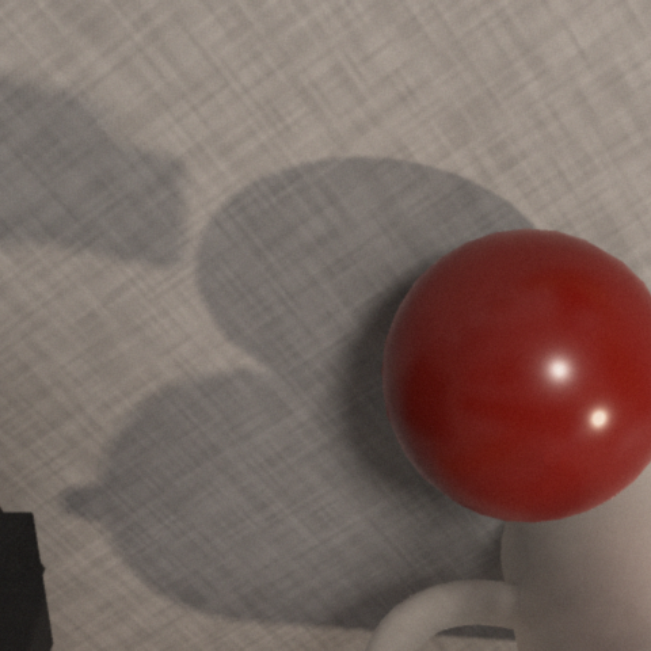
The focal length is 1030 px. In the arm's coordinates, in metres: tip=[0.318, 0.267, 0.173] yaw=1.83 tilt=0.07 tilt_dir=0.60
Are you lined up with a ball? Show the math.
Ball: at (529, 376)
Where the gripper would land: (368, 293)
Error right in the image ~ 0.027 m
Error up in the image ~ 0.011 m, after correcting for the viewing angle (in raw pixels, the point is below the landing spot)
Image right, in the arm's axes = (cos(yaw), sin(yaw)) = (cos(1.83), sin(1.83)) = (-0.256, 0.967)
Image up, in the arm's axes = (-sin(yaw), cos(yaw)) = (-0.967, -0.256)
Move = error right * image right + error up * image up = 0.027 * (-0.256, 0.967) + 0.011 * (-0.967, -0.256) = (-0.018, 0.023) m
Goal = tip + move = (0.318, 0.267) + (-0.018, 0.023) = (0.300, 0.290) m
Distance to move = sqrt((-0.018)**2 + 0.023**2) = 0.029 m
Lined up (within 0.02 m)? 0.029 >= 0.02, so no
